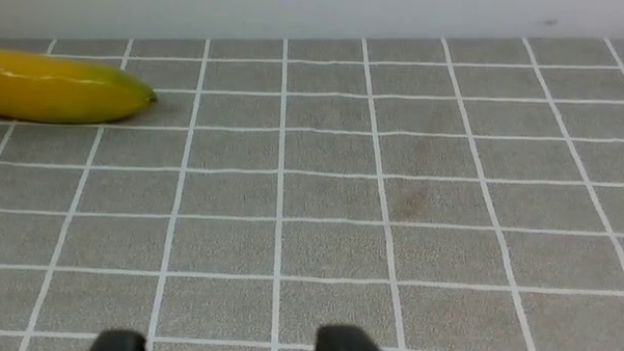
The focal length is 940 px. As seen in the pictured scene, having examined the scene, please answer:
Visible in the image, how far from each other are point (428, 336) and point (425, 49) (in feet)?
0.851

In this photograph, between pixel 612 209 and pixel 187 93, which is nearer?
pixel 612 209

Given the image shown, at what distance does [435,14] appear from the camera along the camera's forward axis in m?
0.595

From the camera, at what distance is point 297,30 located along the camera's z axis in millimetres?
600

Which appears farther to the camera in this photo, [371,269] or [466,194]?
[466,194]

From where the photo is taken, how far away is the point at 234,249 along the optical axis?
41.2 centimetres

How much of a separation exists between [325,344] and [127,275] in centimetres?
29.3

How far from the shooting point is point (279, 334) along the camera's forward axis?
0.366 meters

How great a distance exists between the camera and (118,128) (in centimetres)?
49.9

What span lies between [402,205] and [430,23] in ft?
0.630

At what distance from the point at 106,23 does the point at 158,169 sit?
171mm

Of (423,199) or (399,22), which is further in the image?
(399,22)

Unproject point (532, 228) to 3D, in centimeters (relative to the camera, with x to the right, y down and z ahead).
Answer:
(9.6, 2.3, 43.0)

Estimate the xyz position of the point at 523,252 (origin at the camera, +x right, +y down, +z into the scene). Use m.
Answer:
(0.089, 0.033, 0.416)

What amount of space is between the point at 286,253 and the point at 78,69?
16.1 centimetres

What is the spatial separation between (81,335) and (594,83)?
332mm

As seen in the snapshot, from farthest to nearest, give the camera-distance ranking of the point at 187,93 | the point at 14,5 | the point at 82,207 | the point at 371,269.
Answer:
the point at 14,5
the point at 187,93
the point at 82,207
the point at 371,269

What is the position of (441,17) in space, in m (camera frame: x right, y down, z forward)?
(0.080, -0.098, 0.597)

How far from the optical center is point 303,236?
421mm

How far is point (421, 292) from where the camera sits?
0.390m

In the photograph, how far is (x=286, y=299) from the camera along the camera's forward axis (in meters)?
0.384

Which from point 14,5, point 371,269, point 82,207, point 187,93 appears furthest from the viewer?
point 14,5

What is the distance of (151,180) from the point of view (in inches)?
17.95
